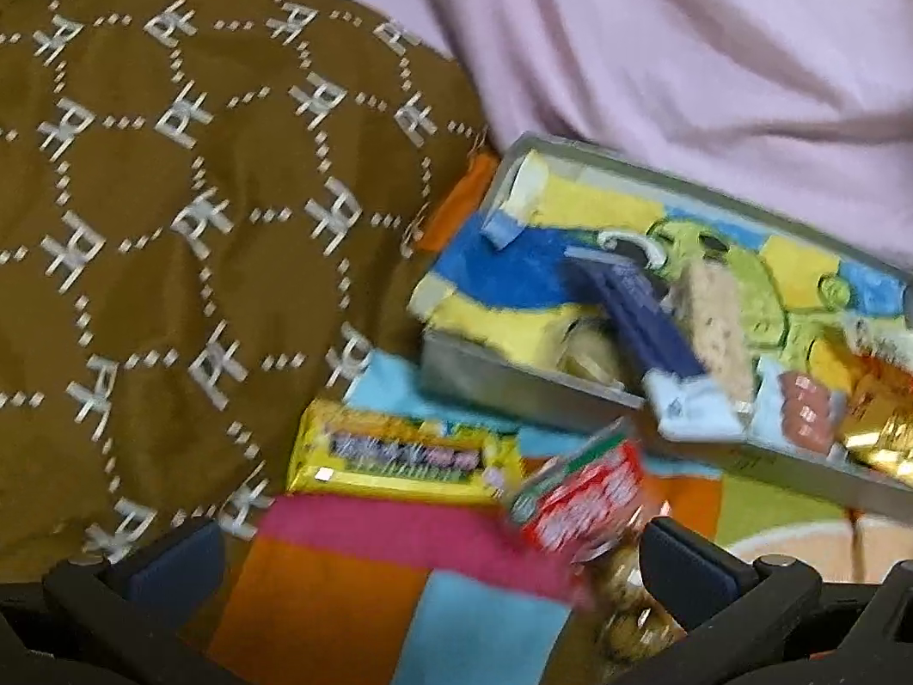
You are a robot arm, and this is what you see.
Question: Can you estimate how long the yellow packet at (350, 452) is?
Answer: The maximum extent of the yellow packet at (350, 452) is roughly 0.108 m.

